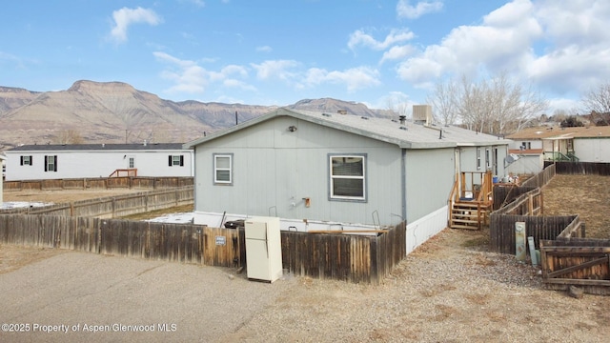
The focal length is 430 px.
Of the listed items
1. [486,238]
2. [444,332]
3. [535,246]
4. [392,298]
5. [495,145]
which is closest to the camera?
[444,332]

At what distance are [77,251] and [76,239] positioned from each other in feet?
1.22

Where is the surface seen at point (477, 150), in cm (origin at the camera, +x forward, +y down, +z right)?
(2152, -108, 870)

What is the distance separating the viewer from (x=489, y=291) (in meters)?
9.24

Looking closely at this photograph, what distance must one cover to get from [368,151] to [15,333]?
9.52m

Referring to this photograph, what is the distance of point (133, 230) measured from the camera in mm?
12766

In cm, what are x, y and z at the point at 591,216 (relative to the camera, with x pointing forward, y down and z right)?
(1750, 186, 1178)

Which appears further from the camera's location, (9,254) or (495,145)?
(495,145)

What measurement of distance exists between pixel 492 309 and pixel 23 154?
139ft

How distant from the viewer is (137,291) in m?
9.88

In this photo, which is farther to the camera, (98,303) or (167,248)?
(167,248)

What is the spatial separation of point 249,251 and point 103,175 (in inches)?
1300

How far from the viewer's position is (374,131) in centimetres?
1287

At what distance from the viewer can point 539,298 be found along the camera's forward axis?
8.61 metres

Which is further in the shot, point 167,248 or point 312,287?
point 167,248

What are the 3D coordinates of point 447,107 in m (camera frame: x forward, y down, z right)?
(65.44, -9.89, 21.91)

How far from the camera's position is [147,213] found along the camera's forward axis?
22.8 m

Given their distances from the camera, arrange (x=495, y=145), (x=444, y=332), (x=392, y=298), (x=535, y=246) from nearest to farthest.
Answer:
(x=444, y=332), (x=392, y=298), (x=535, y=246), (x=495, y=145)

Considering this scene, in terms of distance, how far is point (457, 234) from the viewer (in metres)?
15.4

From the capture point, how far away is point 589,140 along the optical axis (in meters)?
40.8

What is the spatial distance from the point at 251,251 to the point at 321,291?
199 cm

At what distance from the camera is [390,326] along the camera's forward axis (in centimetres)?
758

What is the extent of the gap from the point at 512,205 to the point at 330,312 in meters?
9.39
